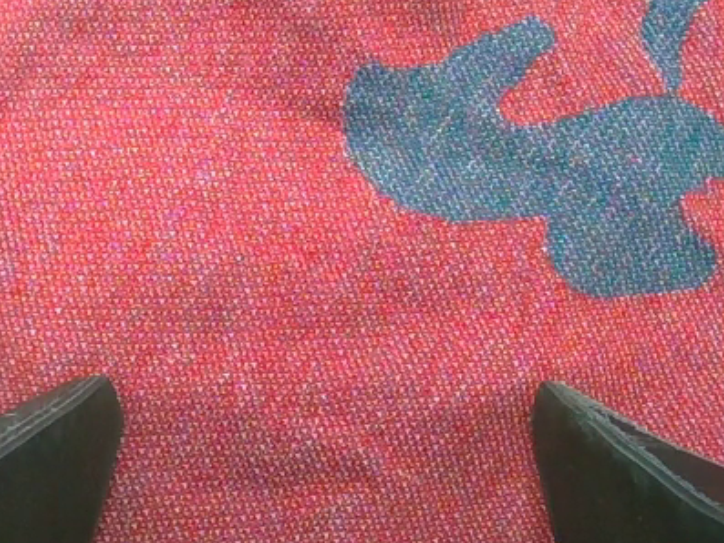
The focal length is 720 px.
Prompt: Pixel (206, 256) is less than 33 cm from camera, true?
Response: Yes

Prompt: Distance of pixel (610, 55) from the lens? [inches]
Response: 7.0 in

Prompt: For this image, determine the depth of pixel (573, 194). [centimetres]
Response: 16.8 cm

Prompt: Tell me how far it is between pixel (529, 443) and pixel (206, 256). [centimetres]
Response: 8.0 cm

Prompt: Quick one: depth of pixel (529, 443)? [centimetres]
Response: 15.3 cm

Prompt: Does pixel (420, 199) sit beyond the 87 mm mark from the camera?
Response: Yes

